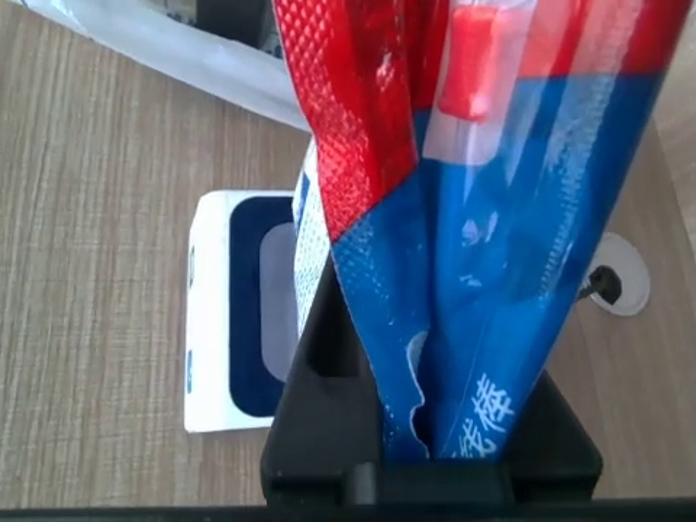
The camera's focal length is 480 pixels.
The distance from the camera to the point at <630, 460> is 29 centimeters.
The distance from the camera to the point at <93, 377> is 19 centimeters.
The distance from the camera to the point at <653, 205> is 32 centimeters.
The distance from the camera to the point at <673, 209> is 30 centimeters.
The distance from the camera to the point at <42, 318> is 19 centimeters.
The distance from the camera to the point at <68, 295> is 20 centimeters.
